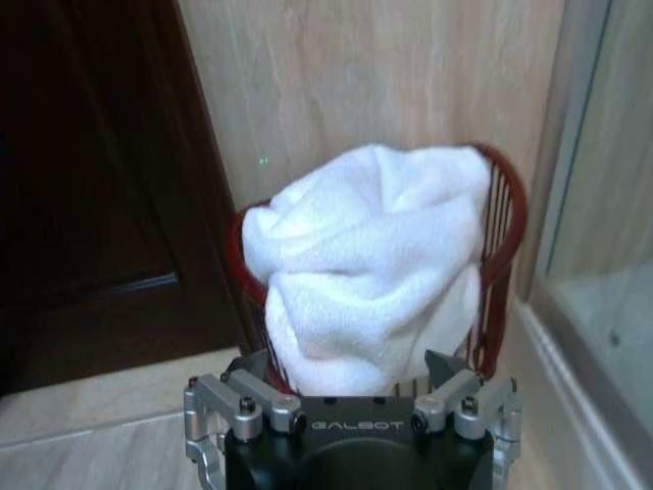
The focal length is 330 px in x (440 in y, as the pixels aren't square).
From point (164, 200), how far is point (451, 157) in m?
0.534

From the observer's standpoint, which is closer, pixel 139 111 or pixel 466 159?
pixel 466 159

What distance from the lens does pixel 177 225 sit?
679 mm

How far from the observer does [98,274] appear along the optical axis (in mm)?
723

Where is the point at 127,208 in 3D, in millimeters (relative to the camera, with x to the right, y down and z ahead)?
(-408, -59, 657)

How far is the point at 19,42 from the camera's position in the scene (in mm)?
516

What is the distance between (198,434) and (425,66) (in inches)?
18.03

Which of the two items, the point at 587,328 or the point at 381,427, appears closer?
the point at 381,427

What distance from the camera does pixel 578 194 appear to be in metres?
0.496

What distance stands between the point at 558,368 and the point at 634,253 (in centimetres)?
21.0

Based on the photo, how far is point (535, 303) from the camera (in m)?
0.635

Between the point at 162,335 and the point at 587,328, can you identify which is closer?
the point at 587,328

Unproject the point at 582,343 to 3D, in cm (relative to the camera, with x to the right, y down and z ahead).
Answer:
(40.9, 11.7, 53.5)

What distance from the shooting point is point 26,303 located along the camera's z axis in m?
0.745

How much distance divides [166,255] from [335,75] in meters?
0.478

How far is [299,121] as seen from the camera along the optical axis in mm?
495

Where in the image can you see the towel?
(371, 265)

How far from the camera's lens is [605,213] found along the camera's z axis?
459 millimetres
